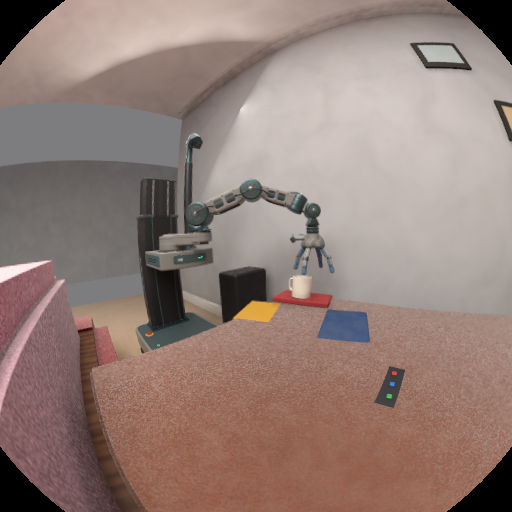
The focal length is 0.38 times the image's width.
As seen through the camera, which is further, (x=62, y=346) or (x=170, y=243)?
(x=170, y=243)

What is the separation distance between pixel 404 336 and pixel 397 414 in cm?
32.3

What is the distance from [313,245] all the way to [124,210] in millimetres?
4603

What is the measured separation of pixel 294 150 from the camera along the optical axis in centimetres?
113.8

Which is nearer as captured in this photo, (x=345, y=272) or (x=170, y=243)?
(x=170, y=243)

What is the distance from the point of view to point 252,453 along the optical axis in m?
0.179

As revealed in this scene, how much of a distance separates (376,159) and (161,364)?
1.269 metres

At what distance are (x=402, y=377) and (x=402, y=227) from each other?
0.771 metres

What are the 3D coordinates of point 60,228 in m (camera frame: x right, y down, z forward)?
(-4.214, -0.593, 2.576)

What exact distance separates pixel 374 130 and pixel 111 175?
4.987 m

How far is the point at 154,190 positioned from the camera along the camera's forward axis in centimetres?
96.2

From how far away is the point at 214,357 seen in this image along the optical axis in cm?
45.3

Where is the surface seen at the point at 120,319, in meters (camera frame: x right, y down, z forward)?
(-1.414, 0.662, 1.584)

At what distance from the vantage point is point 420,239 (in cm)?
71.4

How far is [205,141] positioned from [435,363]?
93.17 inches

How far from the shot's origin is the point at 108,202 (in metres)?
3.421

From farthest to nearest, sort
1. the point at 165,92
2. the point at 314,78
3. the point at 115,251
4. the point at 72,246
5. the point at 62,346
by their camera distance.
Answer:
the point at 115,251
the point at 72,246
the point at 165,92
the point at 314,78
the point at 62,346

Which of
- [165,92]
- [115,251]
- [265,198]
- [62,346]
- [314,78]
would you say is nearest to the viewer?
[62,346]

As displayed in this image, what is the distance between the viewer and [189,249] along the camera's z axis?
37.14 inches

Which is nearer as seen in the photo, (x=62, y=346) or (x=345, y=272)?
(x=62, y=346)

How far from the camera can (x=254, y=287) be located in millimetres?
1269

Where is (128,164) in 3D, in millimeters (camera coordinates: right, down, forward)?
(-3149, -2260, 3646)

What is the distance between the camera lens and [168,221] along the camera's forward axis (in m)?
1.045
